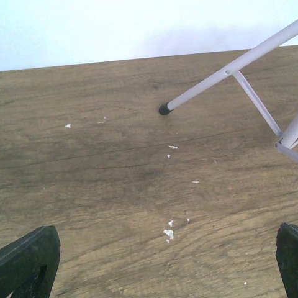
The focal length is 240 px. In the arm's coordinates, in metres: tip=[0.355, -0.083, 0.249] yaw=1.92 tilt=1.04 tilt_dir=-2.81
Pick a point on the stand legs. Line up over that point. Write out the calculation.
Stand legs: pixel (257, 56)
Spot straight below the gripper: (161, 292)
Error right in the picture ≈ 0.107 m
Error up in the picture ≈ 0.220 m
Picture right, in the arm's axes = (cos(yaw), sin(yaw)) = (cos(1.92), sin(1.92)) = (-0.342, 0.940)
Picture up, in the arm's axes = (-sin(yaw), cos(yaw)) = (-0.940, -0.342)
Move = error right × picture right + error up × picture up = 0.107 × (-0.342, 0.940) + 0.220 × (-0.940, -0.342) = (-0.243, 0.025) m
New position = tip + move = (0.355, -0.083) + (-0.243, 0.025) = (0.112, -0.058) m
Distance to move = √((-0.243)² + 0.025²) = 0.244 m
Lined up to begin with (within 0.02 m)? 0.244 ≥ 0.02, so no
